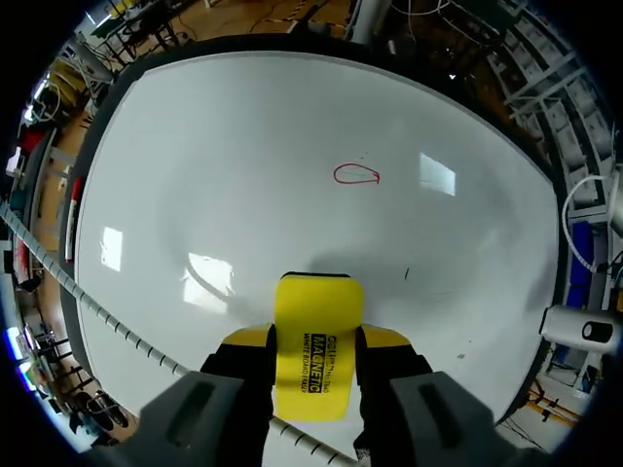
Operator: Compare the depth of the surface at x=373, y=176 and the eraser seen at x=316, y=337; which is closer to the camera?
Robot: the eraser seen at x=316, y=337
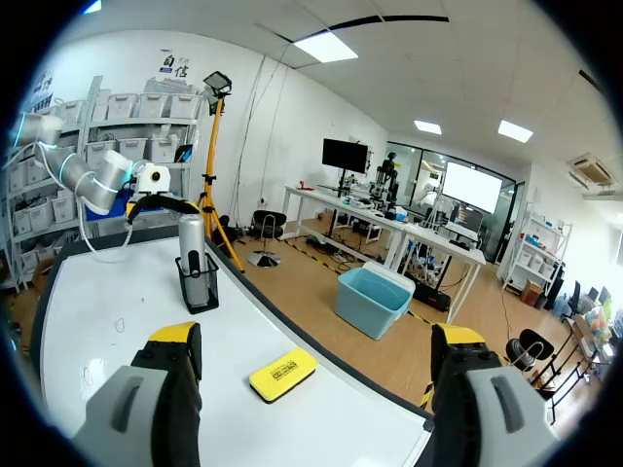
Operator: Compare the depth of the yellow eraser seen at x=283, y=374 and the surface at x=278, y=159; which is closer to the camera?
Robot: the yellow eraser seen at x=283, y=374
